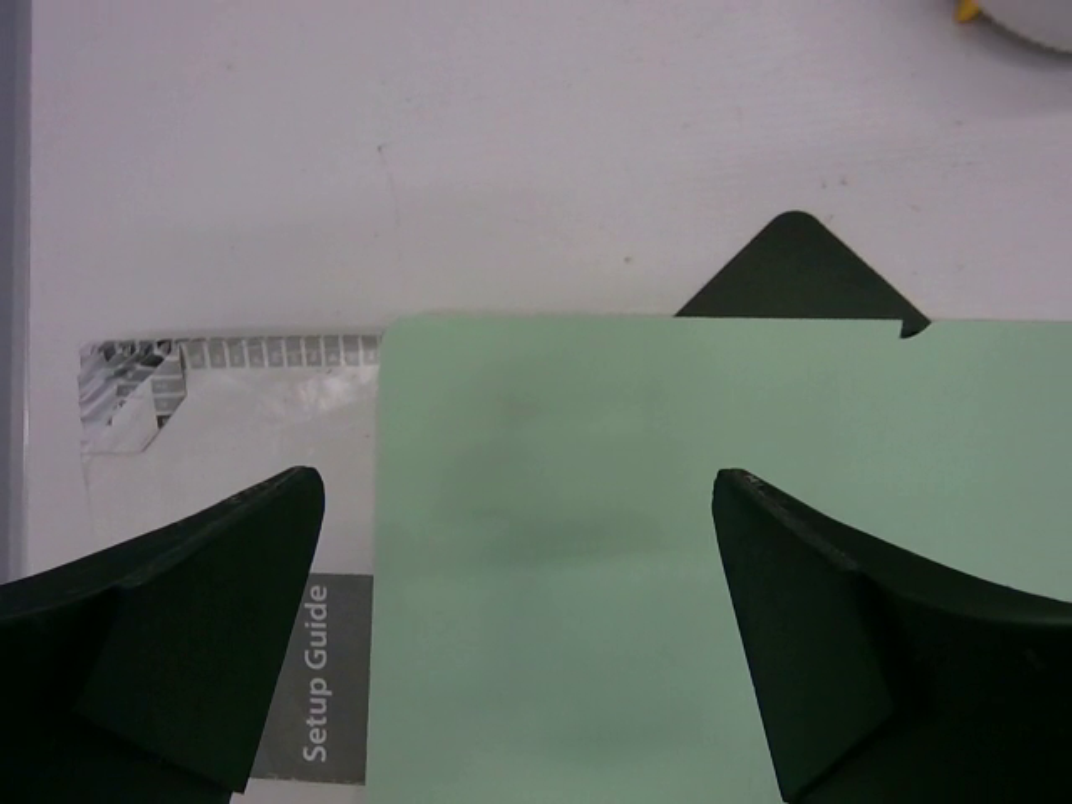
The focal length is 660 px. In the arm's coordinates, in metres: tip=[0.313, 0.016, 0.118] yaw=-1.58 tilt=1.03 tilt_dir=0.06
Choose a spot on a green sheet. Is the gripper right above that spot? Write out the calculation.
Green sheet: at (560, 657)
Where the gripper would land: (558, 489)
Error right in the image ~ 0.001 m
Error up in the image ~ -0.064 m
Image right, in the arm's axes = (cos(yaw), sin(yaw)) = (cos(-1.58), sin(-1.58)) = (-0.009, -1.000)
Image up, in the arm's axes = (-sin(yaw), cos(yaw)) = (1.000, -0.009)
Move = error right * image right + error up * image up = 0.001 * (-0.009, -1.000) + (-0.064) * (1.000, -0.009) = (-0.064, 0.000) m
New position = tip + move = (0.313, 0.016) + (-0.064, 0.000) = (0.249, 0.016) m
Length of the move = sqrt((-0.064)**2 + 0.000**2) = 0.064 m
Lined up (within 0.02 m)? 0.064 >= 0.02, so no
